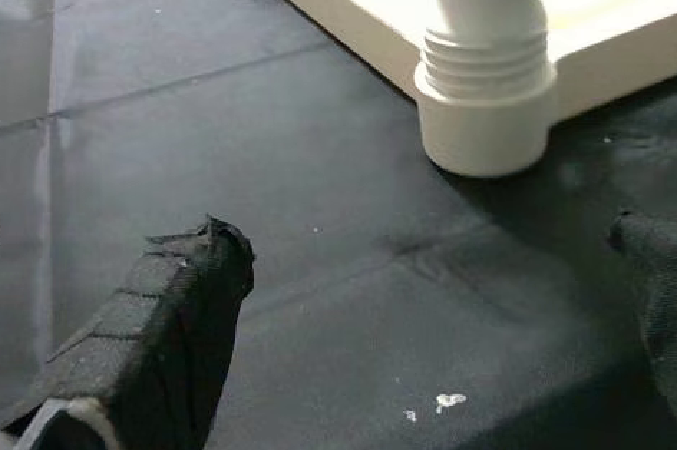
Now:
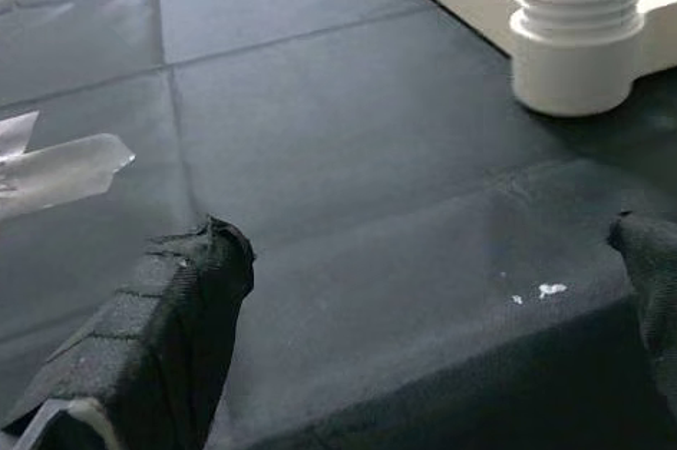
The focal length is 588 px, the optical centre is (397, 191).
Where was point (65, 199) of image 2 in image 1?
out of view
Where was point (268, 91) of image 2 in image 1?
[161, 145]
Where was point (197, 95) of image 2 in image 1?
[80, 152]
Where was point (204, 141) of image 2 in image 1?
[81, 210]
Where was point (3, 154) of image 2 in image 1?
out of view
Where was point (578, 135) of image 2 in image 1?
[492, 195]
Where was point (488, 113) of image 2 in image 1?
[397, 170]
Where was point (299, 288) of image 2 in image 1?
hidden
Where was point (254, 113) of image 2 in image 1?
[142, 174]
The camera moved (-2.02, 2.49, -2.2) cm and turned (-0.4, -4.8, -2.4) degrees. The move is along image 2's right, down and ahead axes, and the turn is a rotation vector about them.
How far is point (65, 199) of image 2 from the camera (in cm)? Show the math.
Same point in image 1: out of view, so can't triangulate
Depth ≈ 24.9 cm
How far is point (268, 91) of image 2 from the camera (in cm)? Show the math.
Same point in image 1: (161, 145)
Lens distortion: small
Without the rotation = (161, 145) rotated by (0.4, 4.8, 2.4) degrees = (218, 134)
Disparity in x = 218 − 268 = -50 px
Pixels from centre = 218 − 397 = -179 px
Depth = (focal length × move right − pixels from centre × move ahead) ÷ disparity = (588 × (-2.02) − (-179) × (-2.2)) ÷ (-50) = (-1187.76 − 393.8) ÷ (-50) = -1581.56 ÷ (-50) = 31.6 cm
